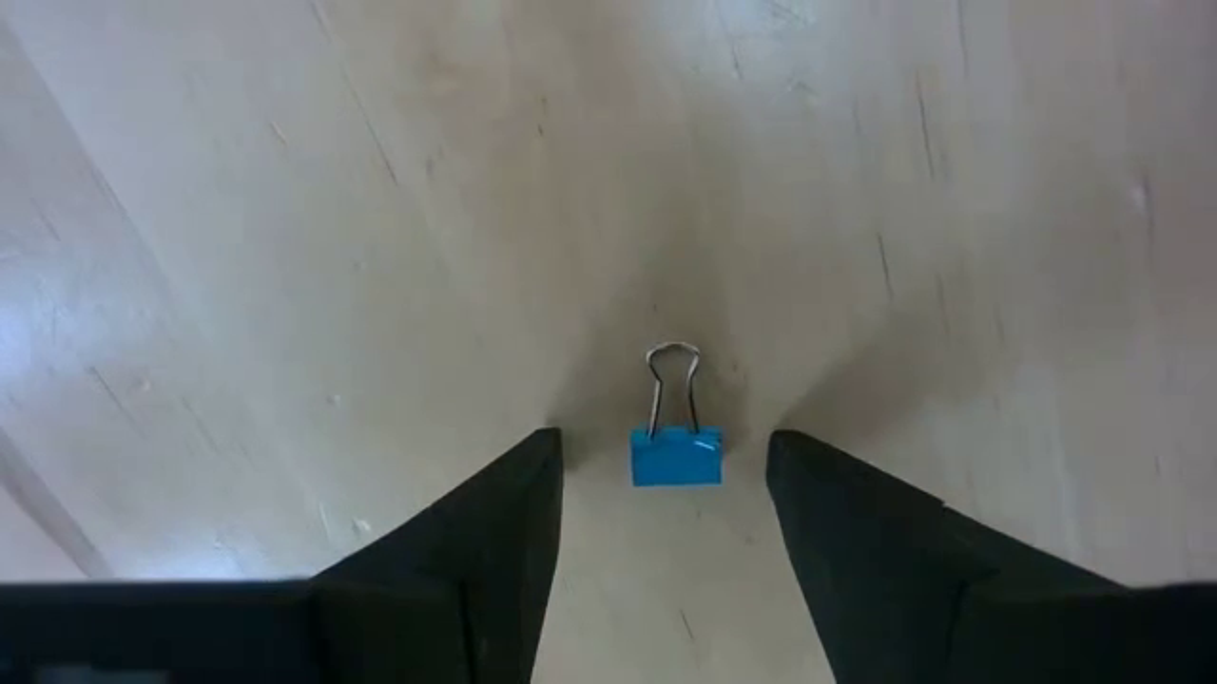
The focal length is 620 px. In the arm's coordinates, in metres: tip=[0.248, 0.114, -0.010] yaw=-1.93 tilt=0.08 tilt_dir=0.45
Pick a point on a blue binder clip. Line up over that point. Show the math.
Blue binder clip: pixel (677, 453)
Where the gripper would land: (670, 455)
Error right in the picture ~ 0.001 m
Error up in the picture ~ 0.001 m
Picture right, in the arm's axes = (cos(yaw), sin(yaw)) = (cos(-1.93), sin(-1.93)) = (-0.352, -0.936)
Picture up, in the arm's axes = (-sin(yaw), cos(yaw)) = (0.936, -0.352)
Move = error right * picture right + error up * picture up = 0.001 * (-0.352, -0.936) + 0.001 * (0.936, -0.352) = (0.001, -0.001) m
Goal = tip + move = (0.248, 0.114) + (0.001, -0.001) = (0.249, 0.113) m
Distance to move = sqrt(0.001**2 + (-0.001)**2) = 0.001 m
Lined up before the move (within 0.02 m)? 0.001 < 0.02, so yes
